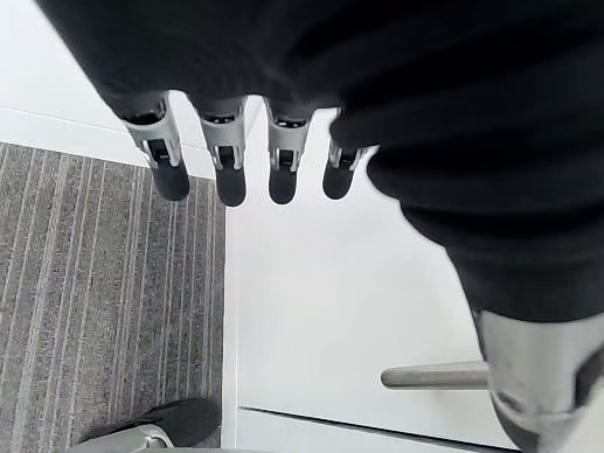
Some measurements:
What is the depth value of the bar handle @ (437, 377)? Answer in millimeters. Answer: 148 mm, roughly.
Range to the point at (409, 348)? Answer in millimeters. Answer: 223 mm.
Estimate the real-world distance between the point at (69, 376) and the point at (376, 411). Answer in millimeters. Answer: I'd say 491 mm.
between the point at (376, 411) and the point at (76, 123) which is further from camera Answer: I think the point at (76, 123).
